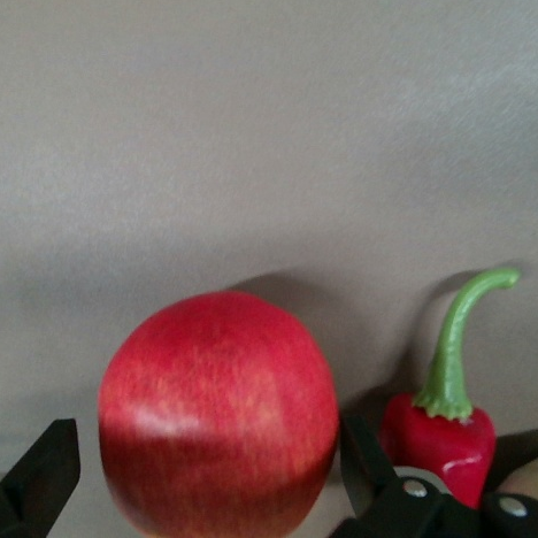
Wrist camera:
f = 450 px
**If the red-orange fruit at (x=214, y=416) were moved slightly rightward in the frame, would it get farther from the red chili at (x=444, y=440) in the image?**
no

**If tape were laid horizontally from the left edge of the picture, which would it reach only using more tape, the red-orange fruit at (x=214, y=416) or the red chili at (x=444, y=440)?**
the red chili

